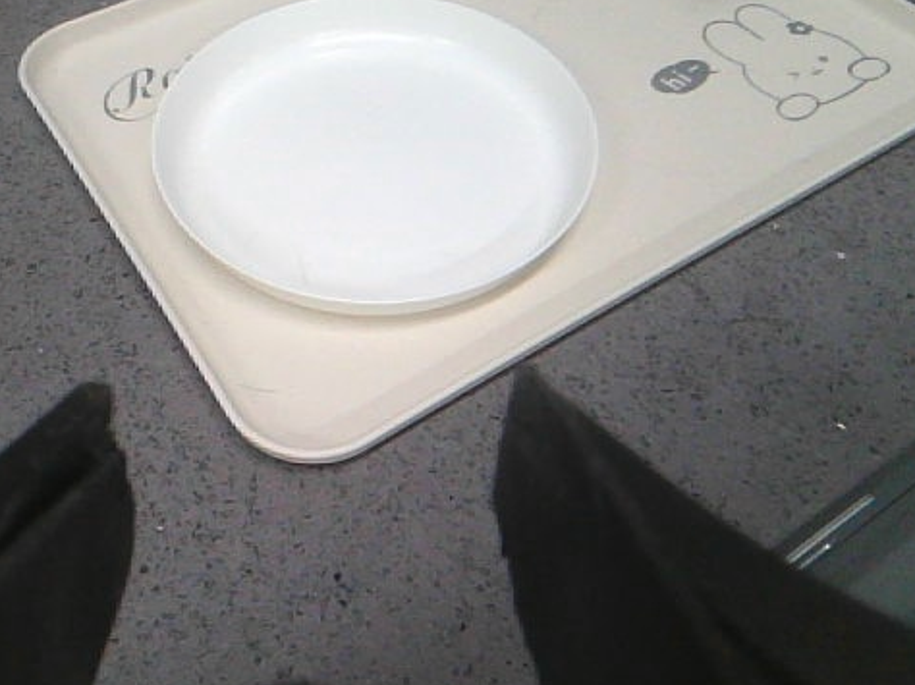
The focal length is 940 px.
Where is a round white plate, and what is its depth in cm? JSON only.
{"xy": [379, 153], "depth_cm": 40.4}
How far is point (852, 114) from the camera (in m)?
0.41
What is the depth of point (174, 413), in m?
0.33
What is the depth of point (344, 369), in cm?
33.6
